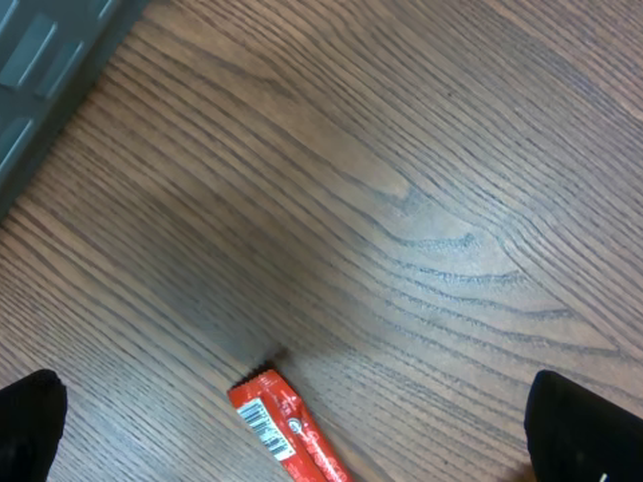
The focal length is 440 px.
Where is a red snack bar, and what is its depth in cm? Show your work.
Position in the image: (268, 403)
Edge pixels: (270, 450), (311, 417)
Span in the image = sqrt((311 - 270)^2 + (450 - 417)^2) = 53 px
Real span: about 2.7 cm
Depth = focal length * real span / span in the image = 440 * 2.7 / 53 = 22.4 cm
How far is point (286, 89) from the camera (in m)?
0.211
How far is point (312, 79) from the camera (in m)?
0.210
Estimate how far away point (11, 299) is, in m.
0.227
